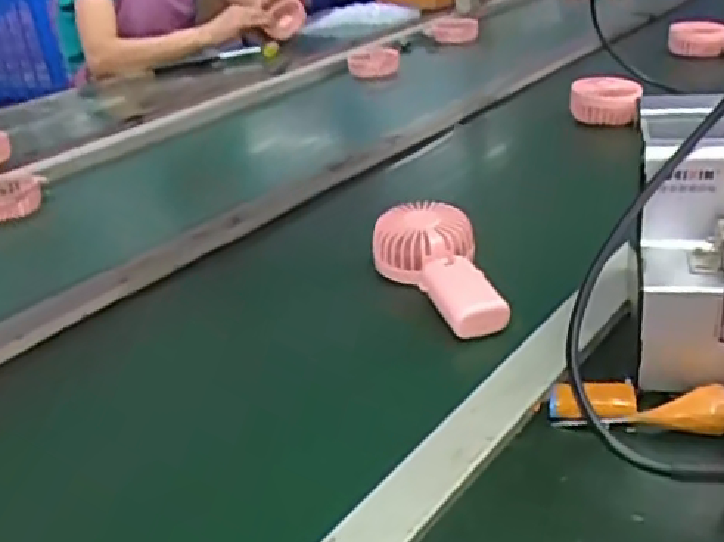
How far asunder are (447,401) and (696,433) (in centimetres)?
38.2

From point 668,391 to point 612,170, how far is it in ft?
2.396

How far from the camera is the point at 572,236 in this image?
4.452 feet

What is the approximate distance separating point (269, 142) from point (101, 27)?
0.379m

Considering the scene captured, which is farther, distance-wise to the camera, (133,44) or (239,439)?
(133,44)

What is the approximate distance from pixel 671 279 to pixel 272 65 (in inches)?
44.43

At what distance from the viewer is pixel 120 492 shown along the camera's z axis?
76.3 cm

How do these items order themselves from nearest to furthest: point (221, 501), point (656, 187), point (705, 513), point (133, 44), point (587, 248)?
1. point (705, 513)
2. point (656, 187)
3. point (221, 501)
4. point (587, 248)
5. point (133, 44)

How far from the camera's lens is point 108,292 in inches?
29.53

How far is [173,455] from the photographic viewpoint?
0.793m

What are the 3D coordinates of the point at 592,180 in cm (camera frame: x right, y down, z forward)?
(33.8, -13.3, 121.9)

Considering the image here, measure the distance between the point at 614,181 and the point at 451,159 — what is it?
0.241m

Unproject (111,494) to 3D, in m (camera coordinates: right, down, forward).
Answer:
(-0.224, 0.200, 0.757)

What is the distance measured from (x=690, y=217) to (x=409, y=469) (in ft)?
0.764

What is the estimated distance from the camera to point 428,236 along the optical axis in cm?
69.6

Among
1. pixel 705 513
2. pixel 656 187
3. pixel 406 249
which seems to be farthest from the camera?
pixel 406 249

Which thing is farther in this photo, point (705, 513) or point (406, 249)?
point (406, 249)

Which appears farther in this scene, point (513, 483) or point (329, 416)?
point (329, 416)

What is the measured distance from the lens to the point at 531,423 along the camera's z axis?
20.22 inches

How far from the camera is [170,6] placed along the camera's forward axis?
5.753ft

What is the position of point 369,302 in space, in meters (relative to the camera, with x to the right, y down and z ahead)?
(0.008, 0.032, 0.852)

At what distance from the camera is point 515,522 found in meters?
0.445

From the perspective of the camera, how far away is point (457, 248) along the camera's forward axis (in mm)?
694
